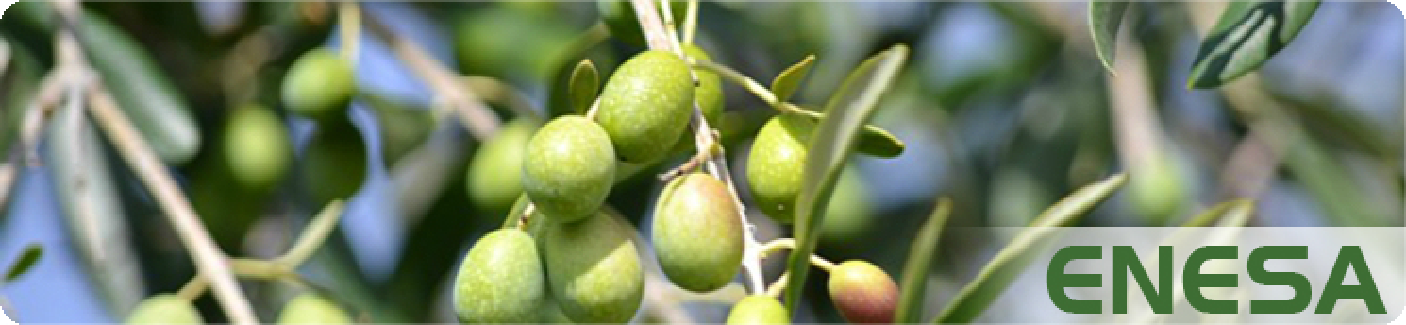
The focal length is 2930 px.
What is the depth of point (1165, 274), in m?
0.558
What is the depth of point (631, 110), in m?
0.553
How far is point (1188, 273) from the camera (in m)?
0.556
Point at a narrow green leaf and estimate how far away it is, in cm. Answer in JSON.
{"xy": [836, 153], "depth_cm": 50.2}
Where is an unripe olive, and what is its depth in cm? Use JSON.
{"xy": [697, 233], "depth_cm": 54.2}
